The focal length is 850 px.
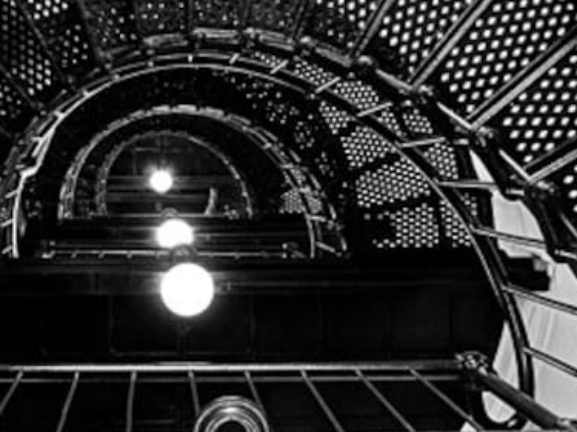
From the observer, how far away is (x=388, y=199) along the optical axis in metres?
5.94

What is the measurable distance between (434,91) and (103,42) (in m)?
1.48

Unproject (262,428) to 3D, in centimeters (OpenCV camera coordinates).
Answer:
(-6, 51, 203)

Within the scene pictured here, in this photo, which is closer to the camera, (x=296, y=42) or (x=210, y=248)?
(x=296, y=42)

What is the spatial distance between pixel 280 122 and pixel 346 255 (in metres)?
2.14

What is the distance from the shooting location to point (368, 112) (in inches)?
162

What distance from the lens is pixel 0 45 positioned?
3.82 m

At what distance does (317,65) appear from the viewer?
3.52 meters

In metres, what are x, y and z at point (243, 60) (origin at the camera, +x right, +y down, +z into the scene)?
(-0.23, -0.78, 4.31)

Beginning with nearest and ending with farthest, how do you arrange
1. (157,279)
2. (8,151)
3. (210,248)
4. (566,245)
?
1. (566,245)
2. (8,151)
3. (157,279)
4. (210,248)

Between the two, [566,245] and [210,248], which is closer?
[566,245]

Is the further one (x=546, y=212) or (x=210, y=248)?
(x=210, y=248)

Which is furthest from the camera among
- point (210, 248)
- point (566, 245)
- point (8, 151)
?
point (210, 248)

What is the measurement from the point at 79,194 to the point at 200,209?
2.39 meters

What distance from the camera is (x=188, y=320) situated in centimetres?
530

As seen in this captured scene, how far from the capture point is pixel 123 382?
4.90 meters

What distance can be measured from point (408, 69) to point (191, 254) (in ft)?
5.06

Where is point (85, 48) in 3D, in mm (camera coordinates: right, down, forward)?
(-924, -764, 3798)

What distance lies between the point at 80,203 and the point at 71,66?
10.2 meters

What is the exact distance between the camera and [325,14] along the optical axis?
3.44 metres

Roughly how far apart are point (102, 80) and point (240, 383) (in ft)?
7.48

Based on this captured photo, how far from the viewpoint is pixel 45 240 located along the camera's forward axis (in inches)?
255

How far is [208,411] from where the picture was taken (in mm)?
1990
